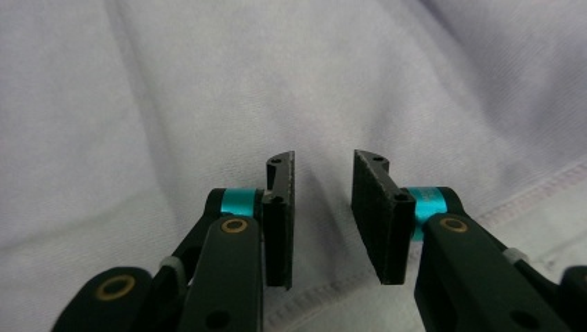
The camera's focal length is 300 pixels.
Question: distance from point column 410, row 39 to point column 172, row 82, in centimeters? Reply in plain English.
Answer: Measured point to point, point column 410, row 39 and point column 172, row 82 are 12 centimeters apart.

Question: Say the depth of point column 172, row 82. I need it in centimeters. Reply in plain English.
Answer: The range from the camera to point column 172, row 82 is 15 centimeters.

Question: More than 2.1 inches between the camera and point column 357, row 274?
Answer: yes

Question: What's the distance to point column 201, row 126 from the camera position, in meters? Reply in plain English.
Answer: Point column 201, row 126 is at a depth of 0.14 meters.

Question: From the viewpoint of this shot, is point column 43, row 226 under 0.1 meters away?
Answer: no

